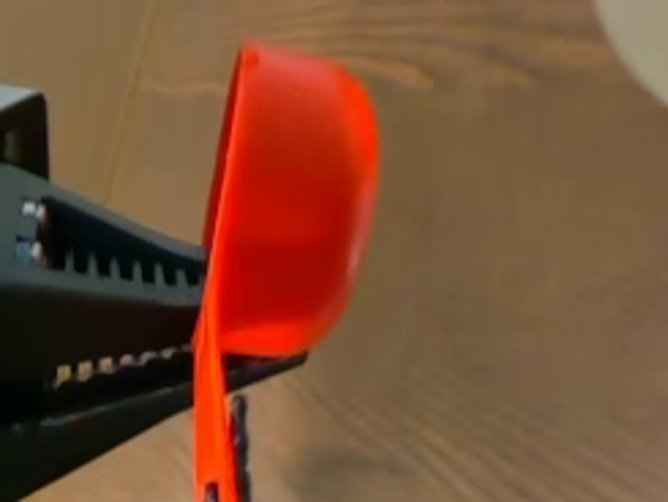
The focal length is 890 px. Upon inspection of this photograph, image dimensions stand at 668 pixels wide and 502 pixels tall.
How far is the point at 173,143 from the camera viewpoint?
76.4 centimetres

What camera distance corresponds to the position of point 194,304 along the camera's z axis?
0.579 ft

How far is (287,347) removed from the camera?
0.576ft

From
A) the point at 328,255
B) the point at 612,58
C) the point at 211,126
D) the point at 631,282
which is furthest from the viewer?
the point at 211,126

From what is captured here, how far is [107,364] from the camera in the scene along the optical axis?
180 millimetres

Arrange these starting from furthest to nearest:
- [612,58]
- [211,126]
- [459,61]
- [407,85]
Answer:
[211,126] > [407,85] > [459,61] > [612,58]

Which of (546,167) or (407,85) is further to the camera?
(407,85)

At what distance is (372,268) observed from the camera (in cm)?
47.0

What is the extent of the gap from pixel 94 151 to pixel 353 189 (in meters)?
0.767

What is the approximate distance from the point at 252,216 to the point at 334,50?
16.39 inches

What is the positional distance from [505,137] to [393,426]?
0.466 feet

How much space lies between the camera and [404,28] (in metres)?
0.497

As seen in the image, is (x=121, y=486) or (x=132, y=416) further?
(x=121, y=486)

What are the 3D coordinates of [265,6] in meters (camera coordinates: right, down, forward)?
(-0.052, -0.178, 0.662)

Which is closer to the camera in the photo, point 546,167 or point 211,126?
point 546,167

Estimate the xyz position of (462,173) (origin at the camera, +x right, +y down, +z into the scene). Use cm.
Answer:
(5.8, -3.5, 42.8)

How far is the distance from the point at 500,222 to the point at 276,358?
22.8 centimetres

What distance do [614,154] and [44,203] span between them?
23.4 cm

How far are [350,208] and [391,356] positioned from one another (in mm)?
279

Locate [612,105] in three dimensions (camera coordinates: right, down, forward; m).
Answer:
(0.104, -0.055, 0.362)

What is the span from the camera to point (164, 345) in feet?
0.570

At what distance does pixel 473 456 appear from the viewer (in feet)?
1.236

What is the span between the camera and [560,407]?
0.346 meters
